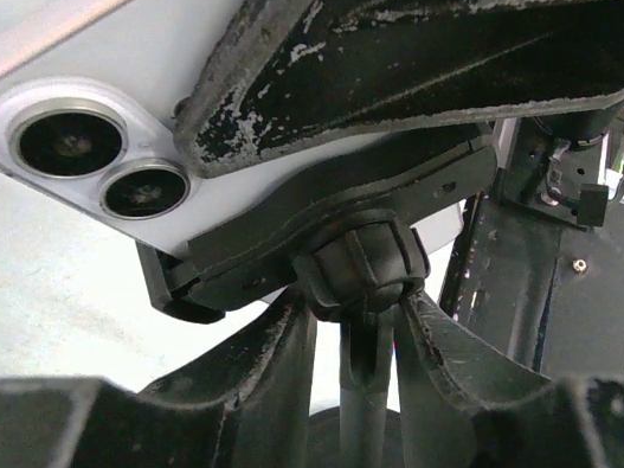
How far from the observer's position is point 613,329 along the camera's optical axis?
32.6 centimetres

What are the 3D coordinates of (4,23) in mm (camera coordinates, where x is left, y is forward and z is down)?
(247, 427, -170)

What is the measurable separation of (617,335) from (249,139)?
0.334 metres

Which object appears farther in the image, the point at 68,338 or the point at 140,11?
the point at 68,338

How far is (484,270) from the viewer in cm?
34.4

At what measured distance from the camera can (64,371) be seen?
30.5 cm

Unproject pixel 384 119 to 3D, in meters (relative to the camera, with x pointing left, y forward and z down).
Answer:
(-0.013, 0.086, -0.020)

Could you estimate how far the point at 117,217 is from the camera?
9.6 centimetres

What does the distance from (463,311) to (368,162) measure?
0.251m

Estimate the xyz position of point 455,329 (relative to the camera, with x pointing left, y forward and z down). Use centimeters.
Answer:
(-2.8, 9.8, 1.9)

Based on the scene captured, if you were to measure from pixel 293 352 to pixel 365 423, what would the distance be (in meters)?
0.036

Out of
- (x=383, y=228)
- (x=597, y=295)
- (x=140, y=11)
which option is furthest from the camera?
(x=597, y=295)

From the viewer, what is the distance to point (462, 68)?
8.4cm

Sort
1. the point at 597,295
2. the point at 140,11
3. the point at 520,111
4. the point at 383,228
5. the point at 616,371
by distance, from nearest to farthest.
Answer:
the point at 140,11, the point at 520,111, the point at 383,228, the point at 616,371, the point at 597,295

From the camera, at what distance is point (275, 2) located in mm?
65

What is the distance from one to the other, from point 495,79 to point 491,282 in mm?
278

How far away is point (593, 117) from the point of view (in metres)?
0.361

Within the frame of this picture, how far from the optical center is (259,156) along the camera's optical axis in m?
0.088

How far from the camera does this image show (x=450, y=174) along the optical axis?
4.38 inches

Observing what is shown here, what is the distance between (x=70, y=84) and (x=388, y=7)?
44 mm

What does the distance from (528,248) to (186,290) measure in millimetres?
295

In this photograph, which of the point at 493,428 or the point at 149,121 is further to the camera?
the point at 149,121

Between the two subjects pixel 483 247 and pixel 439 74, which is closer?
pixel 439 74
